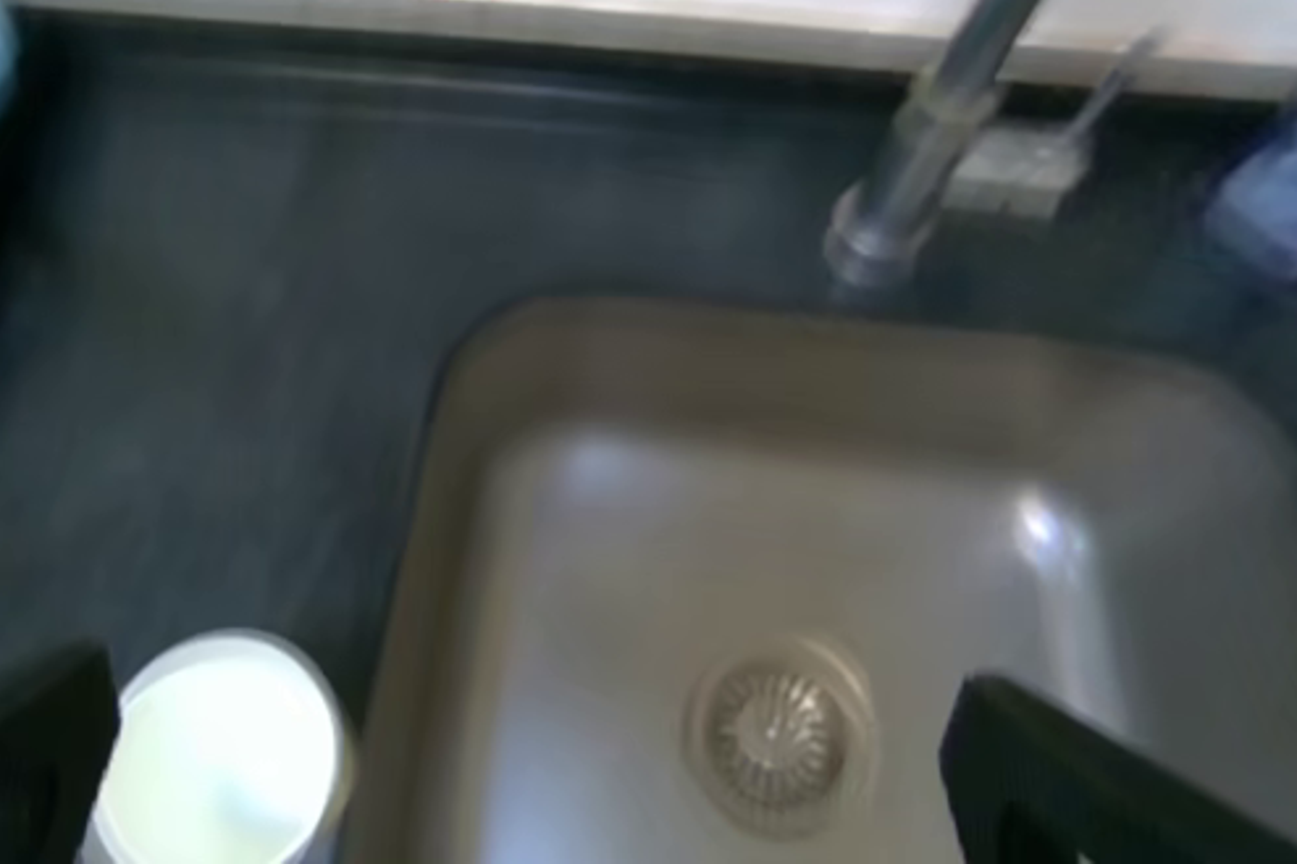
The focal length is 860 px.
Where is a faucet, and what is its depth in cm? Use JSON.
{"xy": [886, 208], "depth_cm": 42.4}
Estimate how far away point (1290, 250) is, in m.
0.433
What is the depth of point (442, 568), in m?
0.404
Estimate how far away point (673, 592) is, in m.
0.405
